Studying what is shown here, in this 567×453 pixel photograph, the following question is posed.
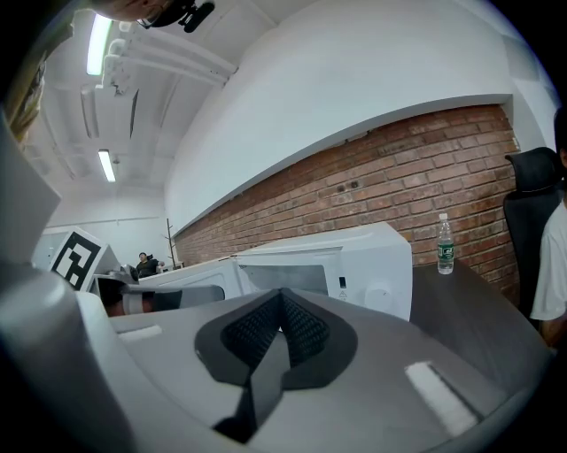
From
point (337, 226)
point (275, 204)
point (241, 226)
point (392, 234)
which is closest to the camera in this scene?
point (392, 234)

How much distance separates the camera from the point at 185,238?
7.771 feet

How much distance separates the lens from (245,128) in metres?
0.835

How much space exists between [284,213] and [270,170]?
0.947 ft

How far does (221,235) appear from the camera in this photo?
1386 millimetres

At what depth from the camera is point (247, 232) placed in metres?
1.113

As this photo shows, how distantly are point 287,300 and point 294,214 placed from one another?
0.743 metres

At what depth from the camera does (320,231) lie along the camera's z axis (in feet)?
2.409

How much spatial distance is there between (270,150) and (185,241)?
2700 millimetres

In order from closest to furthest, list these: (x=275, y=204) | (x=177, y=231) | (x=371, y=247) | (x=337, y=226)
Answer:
(x=371, y=247), (x=337, y=226), (x=275, y=204), (x=177, y=231)

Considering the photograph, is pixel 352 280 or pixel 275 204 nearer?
pixel 352 280

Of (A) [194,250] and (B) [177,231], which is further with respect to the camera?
(B) [177,231]

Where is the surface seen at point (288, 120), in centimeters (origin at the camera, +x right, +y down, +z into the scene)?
(2.1, -57.5, 63.3)

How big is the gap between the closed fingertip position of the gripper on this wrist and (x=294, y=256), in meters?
0.168

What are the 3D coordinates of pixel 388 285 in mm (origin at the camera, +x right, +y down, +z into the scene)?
(141, 84, 145)

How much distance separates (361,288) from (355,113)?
2.175 ft

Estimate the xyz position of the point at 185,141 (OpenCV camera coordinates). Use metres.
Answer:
(-1.690, -1.421, 1.754)

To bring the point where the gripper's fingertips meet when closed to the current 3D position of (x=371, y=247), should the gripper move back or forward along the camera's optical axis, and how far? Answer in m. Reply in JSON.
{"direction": "forward", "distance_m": 0.057}

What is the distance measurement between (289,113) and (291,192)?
0.467 m

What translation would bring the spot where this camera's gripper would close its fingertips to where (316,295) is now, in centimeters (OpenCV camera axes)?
(3.2, 0.3, -1.1)

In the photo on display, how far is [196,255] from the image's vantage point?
203.3cm

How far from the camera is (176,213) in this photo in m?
2.191

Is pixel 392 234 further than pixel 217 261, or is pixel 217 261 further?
pixel 217 261

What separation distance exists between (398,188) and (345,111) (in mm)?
423

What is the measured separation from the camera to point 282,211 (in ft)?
2.889

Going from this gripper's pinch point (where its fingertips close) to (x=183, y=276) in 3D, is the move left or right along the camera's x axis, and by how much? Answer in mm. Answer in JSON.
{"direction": "left", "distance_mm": 254}

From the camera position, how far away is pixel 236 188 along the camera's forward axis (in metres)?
0.961
